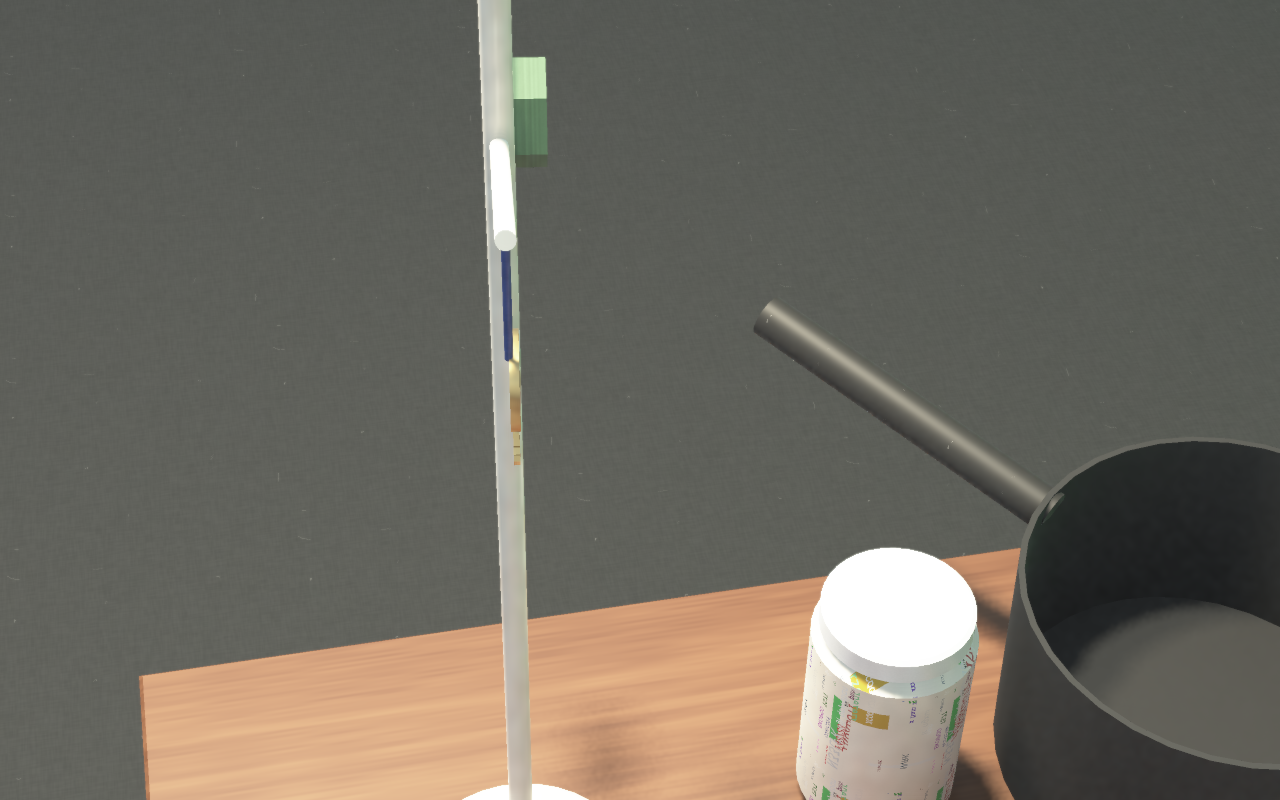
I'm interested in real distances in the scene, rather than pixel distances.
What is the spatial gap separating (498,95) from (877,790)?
0.443m

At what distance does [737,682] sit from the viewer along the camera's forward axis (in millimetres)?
1126

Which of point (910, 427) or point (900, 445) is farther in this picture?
point (900, 445)

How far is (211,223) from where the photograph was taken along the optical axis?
2.496 m

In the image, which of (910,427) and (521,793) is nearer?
(521,793)

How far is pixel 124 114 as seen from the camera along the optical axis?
2.637 m

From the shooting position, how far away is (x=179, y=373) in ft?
7.613

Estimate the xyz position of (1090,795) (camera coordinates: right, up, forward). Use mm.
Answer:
(203, -178, 1012)

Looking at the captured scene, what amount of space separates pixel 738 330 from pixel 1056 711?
1.398 metres

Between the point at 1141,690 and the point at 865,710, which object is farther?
the point at 1141,690

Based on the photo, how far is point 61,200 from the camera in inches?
99.22

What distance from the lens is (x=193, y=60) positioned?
2.717 m

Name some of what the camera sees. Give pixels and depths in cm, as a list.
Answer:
- key (515, 396): 66.7 cm

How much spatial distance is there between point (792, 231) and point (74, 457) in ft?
2.680

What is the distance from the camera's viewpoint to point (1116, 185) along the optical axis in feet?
8.438

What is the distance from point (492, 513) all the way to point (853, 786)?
3.873 feet

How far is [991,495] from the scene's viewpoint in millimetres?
1076

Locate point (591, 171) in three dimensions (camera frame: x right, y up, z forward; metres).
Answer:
(-0.056, 0.261, 2.574)
